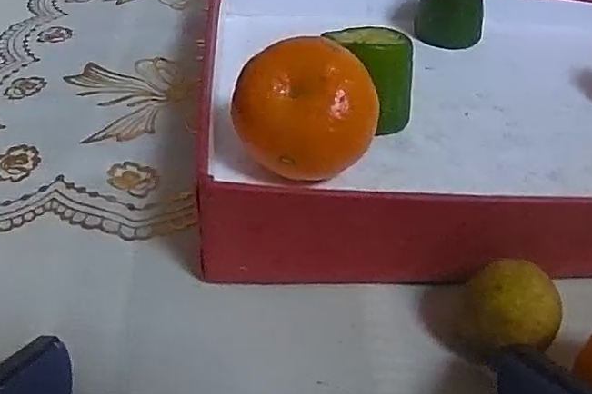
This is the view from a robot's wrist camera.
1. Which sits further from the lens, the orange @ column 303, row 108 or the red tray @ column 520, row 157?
the red tray
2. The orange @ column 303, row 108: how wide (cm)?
4.2 cm
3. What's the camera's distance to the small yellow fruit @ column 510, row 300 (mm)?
152 mm
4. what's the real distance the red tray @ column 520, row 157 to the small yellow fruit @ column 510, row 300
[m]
0.094 m
